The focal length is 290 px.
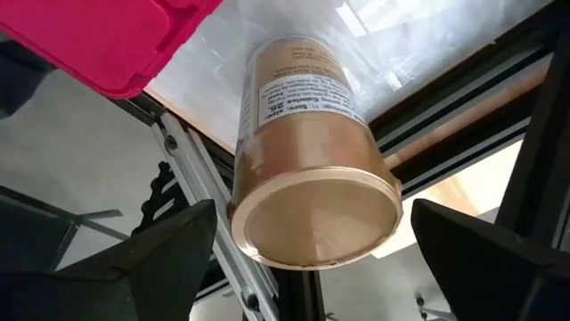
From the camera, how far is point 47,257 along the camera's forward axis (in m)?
1.292

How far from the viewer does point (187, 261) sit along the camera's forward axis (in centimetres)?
8.2

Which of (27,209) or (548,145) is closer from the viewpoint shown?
(548,145)

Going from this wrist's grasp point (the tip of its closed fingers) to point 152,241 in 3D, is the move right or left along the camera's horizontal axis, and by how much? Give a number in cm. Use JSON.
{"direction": "left", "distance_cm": 4.4}

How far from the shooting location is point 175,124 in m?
0.195

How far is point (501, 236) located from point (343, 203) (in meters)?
0.045

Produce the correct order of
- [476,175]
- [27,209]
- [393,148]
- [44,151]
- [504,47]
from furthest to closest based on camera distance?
[27,209] > [44,151] > [476,175] > [393,148] > [504,47]

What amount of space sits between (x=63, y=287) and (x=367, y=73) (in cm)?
18.3

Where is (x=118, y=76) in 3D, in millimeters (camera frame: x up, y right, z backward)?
(28, -56, -94)

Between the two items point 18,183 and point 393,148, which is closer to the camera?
point 393,148

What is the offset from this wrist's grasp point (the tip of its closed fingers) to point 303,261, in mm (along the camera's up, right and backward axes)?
(-24, -5, -12)

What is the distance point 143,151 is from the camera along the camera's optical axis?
1.190 meters

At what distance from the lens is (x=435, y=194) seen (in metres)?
0.267

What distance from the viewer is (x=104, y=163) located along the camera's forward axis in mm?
1221

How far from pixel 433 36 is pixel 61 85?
119.4cm

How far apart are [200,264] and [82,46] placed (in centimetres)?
7.6

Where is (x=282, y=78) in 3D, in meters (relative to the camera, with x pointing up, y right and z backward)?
(0.035, -0.003, -0.123)

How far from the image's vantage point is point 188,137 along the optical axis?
0.197 meters

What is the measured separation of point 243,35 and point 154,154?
46.48 inches

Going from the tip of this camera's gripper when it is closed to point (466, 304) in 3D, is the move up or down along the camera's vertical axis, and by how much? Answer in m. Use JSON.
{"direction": "down", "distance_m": 0.021}

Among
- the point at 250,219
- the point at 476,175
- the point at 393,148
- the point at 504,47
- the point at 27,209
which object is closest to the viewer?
the point at 250,219

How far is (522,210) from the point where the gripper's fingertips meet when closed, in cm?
8.6

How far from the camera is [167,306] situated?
0.072m

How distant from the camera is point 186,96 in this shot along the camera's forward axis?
0.616 ft

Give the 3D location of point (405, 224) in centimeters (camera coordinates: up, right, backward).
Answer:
(-6.7, 12.3, -30.6)

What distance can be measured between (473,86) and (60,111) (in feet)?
4.241

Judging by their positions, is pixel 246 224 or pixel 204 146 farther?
pixel 204 146
